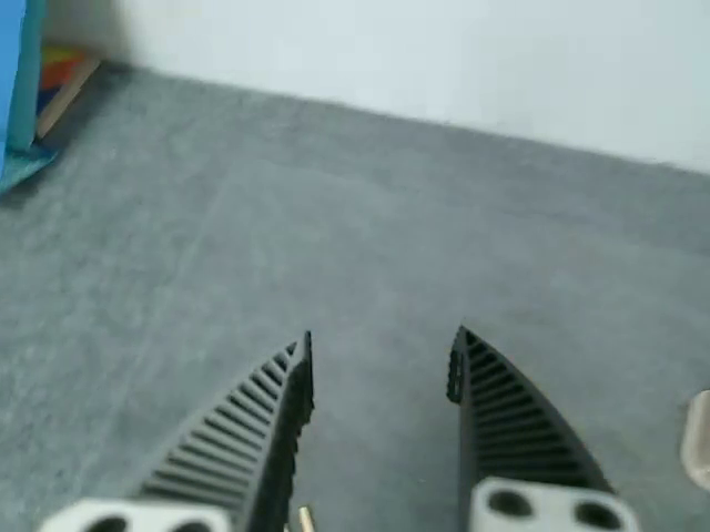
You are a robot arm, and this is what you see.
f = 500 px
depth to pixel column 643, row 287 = 40.4 cm
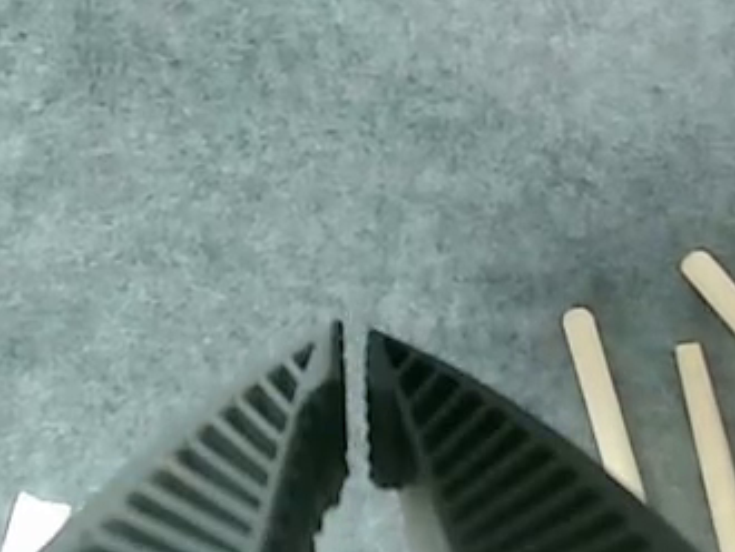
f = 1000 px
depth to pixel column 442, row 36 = 19.2 cm
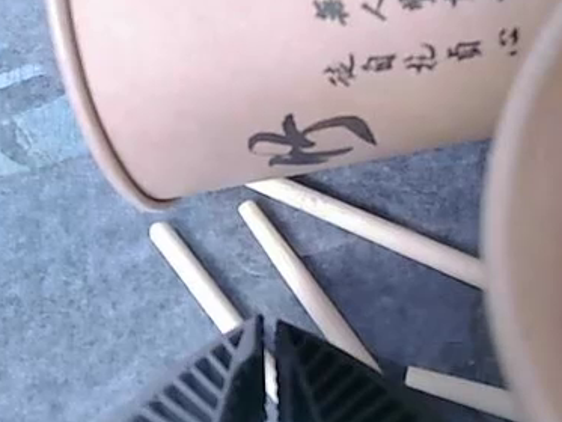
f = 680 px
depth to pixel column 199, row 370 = 11.2 cm
